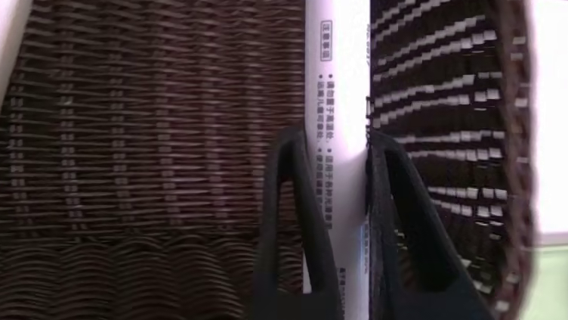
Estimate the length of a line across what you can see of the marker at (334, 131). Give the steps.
Physical span ≈ 1.5 cm
Endpoints: (305, 131), (367, 131)
Apparent span = 367 - 305 = 62 px
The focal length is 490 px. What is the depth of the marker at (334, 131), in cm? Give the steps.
Depth = focal length * physical span / apparent span = 490 * 1.5 / 62 = 11.9 cm
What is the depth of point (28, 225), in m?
0.221
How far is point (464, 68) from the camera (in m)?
0.203
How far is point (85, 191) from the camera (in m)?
0.230
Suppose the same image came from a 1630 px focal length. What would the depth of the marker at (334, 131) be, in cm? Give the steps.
Depth = focal length * physical span / apparent span = 1630 * 1.5 / 62 = 39.4 cm
